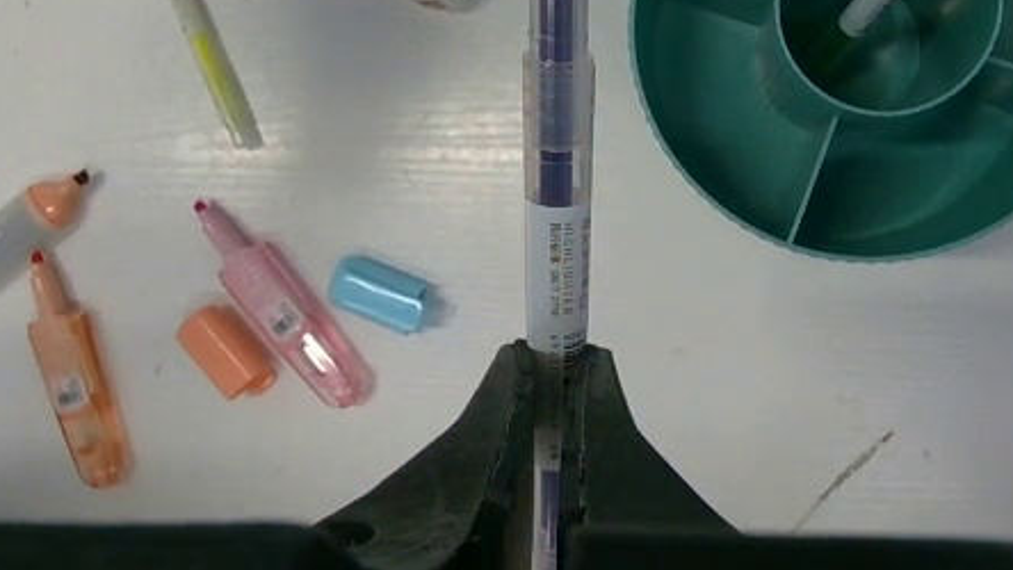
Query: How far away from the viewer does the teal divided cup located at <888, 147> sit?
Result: 34.5 cm
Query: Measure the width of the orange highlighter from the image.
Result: 2.5 cm
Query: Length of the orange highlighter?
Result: 11.5 cm
